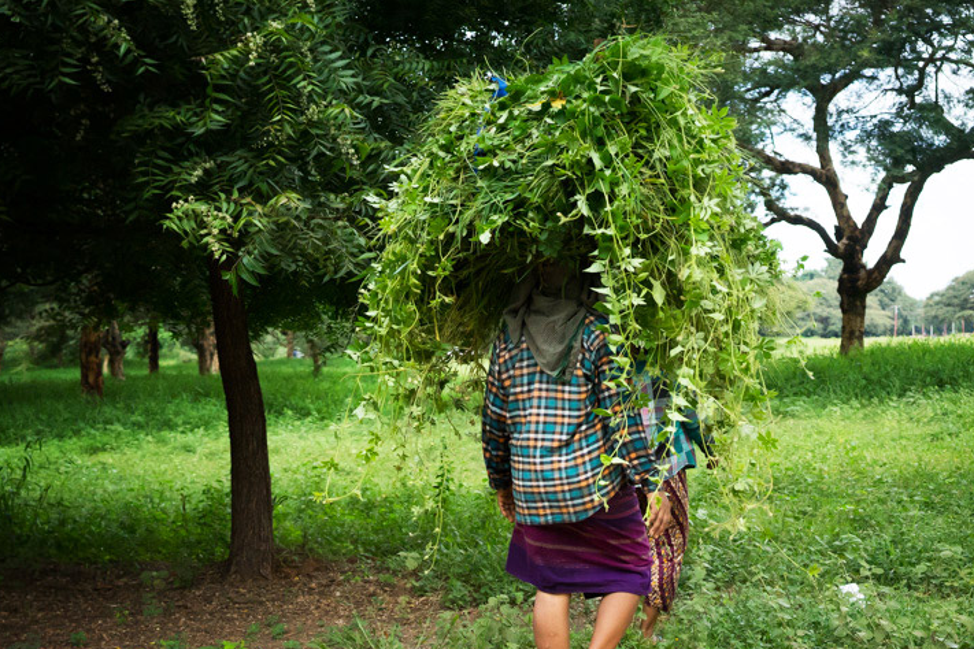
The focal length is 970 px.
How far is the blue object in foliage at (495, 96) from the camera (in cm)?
355.1
